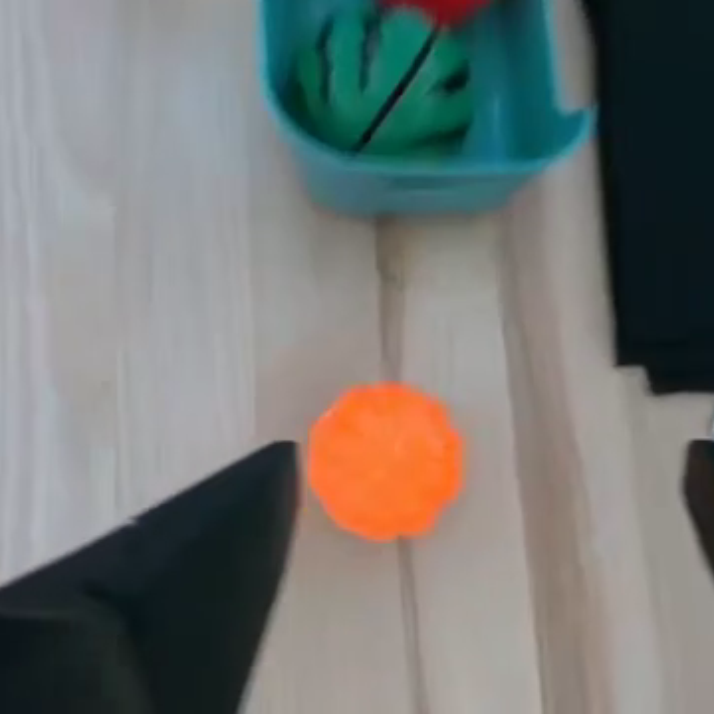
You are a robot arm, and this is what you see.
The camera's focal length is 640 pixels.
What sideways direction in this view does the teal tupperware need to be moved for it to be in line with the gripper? Left.
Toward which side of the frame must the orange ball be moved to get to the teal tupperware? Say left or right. Right.
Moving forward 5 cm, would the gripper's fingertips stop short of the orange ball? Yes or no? Yes.
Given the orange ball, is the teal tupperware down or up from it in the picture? Up.
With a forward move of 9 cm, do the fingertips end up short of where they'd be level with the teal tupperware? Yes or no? Yes.
